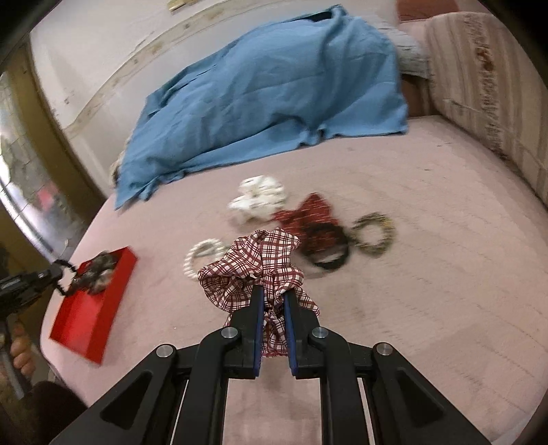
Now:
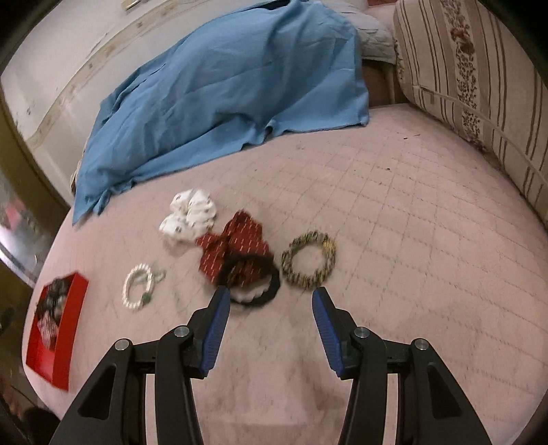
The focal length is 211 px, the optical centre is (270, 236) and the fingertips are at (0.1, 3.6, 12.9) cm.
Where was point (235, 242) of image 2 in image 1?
[312, 217]
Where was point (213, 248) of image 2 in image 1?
[290, 221]
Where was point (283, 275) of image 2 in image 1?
[352, 244]
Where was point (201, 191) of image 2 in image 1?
[270, 177]
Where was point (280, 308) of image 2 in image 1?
[352, 271]
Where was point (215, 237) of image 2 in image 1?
[292, 212]
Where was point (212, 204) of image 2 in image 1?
[282, 188]
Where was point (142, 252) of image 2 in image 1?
[206, 230]
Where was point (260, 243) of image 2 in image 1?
[333, 218]
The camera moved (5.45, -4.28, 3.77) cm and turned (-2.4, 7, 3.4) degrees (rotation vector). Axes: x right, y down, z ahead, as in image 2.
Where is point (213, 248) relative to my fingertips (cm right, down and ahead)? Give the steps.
In image 1: (290, 221)
Lens distortion: small
Without the rotation = (290, 221) rotated by (2.4, -7, -3.4) degrees = (263, 212)
Disparity in x = 263 - 213 = 50 px
Pixels from centre = 263 - 270 = -7 px
Depth = (focal length × move right - pixels from centre × move ahead) / disparity = (211 × 5.45 - (-7) × 3.77) / 50 = (1149.95 - (-26.39)) / 50 = 1176.34 / 50 = 23.5 cm
Right of the camera = (x - centre x) × depth / focal length = (213 - 270) × 23.5 / 211 = -6.3 cm
Down from the camera = (y - centre y) × depth / focal length = (248 - 236) × 23.5 / 211 = 1.3 cm
Offset = (right, down, depth) - fingertips = (-6.3, 1.3, 23.5) - (0.1, 3.6, 12.9) = (-6.4, -2.3, 10.6) cm
Between the fingers? no
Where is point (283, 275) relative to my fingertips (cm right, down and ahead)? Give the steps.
In image 1: (352, 244)
Lens distortion: small
Without the rotation = (352, 244) rotated by (2.4, -7, -3.4) degrees = (324, 231)
Disparity in y = 231 - 275 = -44 px
Pixels from centre = 231 - 236 = -5 px
Depth = (focal length × move down - pixels from centre × move ahead) / disparity = (211 × (-4.28) - (-5) × 3.77) / (-44) = (-903.08 - (-18.85)) / (-44) = -884.23 / (-44) = 20.1 cm
Right of the camera = (x - centre x) × depth / focal length = (283 - 270) × 20.1 / 211 = 1.2 cm
Down from the camera = (y - centre y) × depth / focal length = (275 - 236) × 20.1 / 211 = 3.7 cm
Offset = (right, down, depth) - fingertips = (1.2, 3.7, 20.1) - (0.1, 3.6, 12.9) = (1.1, 0.1, 7.2) cm
Between the fingers? no
